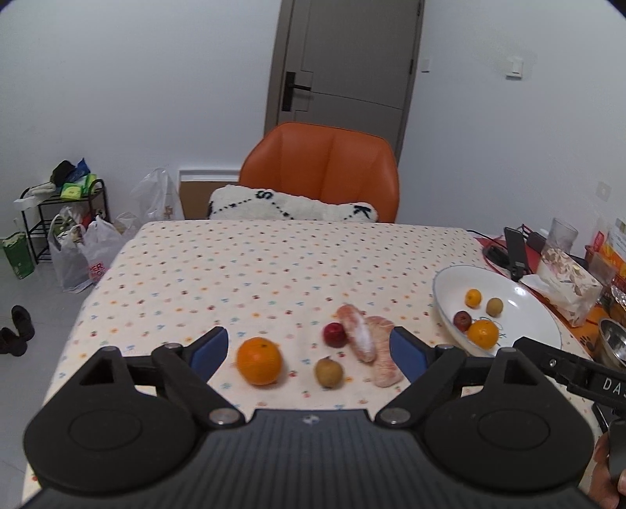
**Question:** Is the red fruit @ [463, 320] more in the foreground than the small orange fruit @ [472, 298]?
**Answer:** Yes.

**Question:** Which is nearest the camera out of the rack @ [70, 198] and the orange chair @ [325, 172]?
**Answer:** Of the rack @ [70, 198] and the orange chair @ [325, 172], the one in front from the camera's view is the orange chair.

**Question:** From this vantage point, how far off is the white cushion @ [294, 208] in inches?
**Answer:** Seen from the camera, the white cushion @ [294, 208] lies at a depth of 31 inches.

**Question:** How far from the camera would you say the brown fruit @ [494, 305] is in inches?
**Answer:** By my estimate, the brown fruit @ [494, 305] is 14 inches from the camera.

**Question:** Pick the nearer of pixel [290, 324] and pixel [272, 106].
**Answer:** Measured from the camera, the closer of pixel [290, 324] and pixel [272, 106] is pixel [290, 324].

